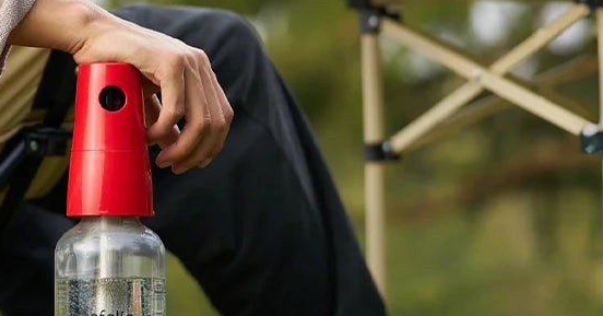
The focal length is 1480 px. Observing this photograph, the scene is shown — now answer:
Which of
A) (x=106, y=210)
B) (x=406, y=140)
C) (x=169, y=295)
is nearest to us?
(x=106, y=210)

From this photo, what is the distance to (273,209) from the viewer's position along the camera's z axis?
73.6 inches

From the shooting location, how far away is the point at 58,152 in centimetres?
181

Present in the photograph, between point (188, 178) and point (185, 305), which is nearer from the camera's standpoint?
point (188, 178)

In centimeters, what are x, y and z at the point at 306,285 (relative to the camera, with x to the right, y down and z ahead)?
(1, 17, 191)

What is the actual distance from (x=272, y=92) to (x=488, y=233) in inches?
335

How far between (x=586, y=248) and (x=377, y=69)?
7.11 m

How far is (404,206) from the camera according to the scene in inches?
399

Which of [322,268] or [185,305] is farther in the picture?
[185,305]

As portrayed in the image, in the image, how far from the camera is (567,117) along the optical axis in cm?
225

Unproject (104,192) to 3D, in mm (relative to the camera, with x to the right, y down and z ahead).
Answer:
(-197, 35, 1475)

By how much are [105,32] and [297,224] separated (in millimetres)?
463

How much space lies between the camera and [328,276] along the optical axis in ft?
6.35

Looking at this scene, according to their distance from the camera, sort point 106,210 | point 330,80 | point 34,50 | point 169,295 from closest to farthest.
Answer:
point 106,210 < point 34,50 < point 169,295 < point 330,80

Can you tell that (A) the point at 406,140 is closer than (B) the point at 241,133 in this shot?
No

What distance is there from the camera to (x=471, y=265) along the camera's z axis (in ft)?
30.0

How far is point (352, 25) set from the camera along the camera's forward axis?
10.4 metres

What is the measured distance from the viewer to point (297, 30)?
10935 mm

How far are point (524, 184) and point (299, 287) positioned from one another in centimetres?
911

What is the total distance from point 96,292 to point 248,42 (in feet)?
1.74

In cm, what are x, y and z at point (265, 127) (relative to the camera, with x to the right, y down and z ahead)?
(-5, -4, 188)

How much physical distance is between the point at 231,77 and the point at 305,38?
29.3 ft

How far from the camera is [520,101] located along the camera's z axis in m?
2.30
